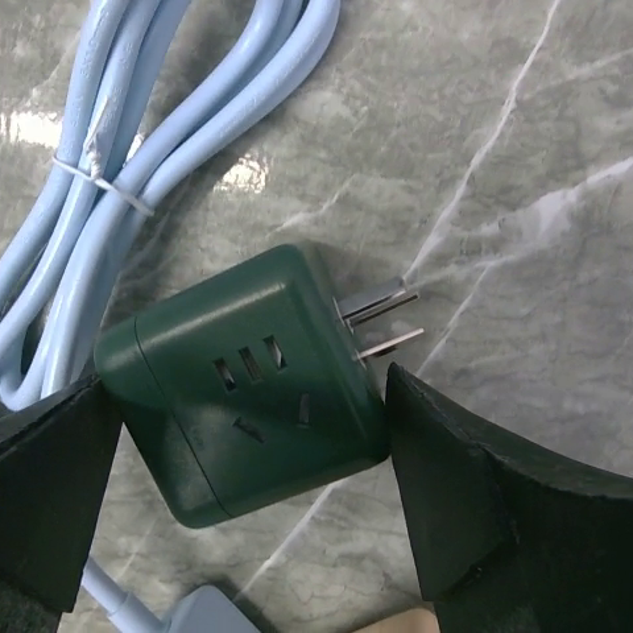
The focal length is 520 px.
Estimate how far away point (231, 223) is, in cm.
16.9
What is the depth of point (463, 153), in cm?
15.5
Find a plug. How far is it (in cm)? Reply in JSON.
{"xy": [240, 381], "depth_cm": 11.8}
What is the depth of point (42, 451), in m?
0.10
